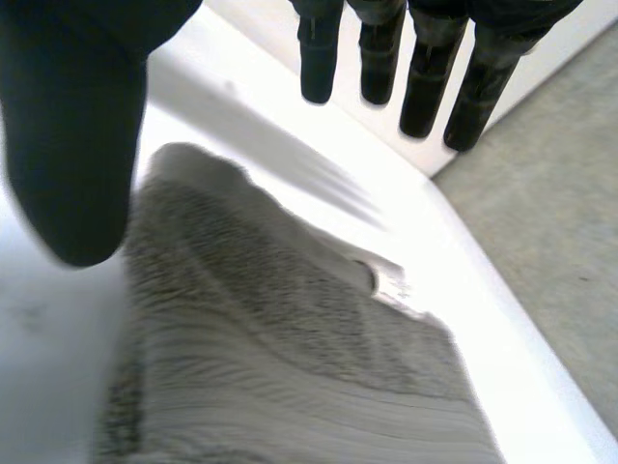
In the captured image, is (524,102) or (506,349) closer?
(506,349)

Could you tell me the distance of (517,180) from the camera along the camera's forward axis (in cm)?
72.6

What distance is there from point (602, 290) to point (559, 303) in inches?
2.34

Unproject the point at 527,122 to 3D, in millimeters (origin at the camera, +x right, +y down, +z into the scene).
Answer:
(443, -212, 753)

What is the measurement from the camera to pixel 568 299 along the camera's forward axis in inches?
23.33

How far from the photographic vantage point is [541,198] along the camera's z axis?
67.9 centimetres

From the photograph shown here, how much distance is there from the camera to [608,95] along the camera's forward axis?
657 millimetres

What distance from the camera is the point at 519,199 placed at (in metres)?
0.710

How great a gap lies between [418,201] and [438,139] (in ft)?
0.764

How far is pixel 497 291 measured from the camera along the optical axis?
1.958ft

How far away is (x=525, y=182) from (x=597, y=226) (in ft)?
0.488

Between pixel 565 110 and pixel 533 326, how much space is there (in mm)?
409

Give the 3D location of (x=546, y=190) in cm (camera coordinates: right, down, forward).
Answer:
(43.2, -6.8, 67.8)

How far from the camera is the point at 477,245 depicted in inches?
28.35

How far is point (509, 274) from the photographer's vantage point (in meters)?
0.671

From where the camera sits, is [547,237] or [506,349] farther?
[547,237]

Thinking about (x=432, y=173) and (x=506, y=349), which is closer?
(x=506, y=349)

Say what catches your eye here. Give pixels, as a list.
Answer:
- towel (280, 358)
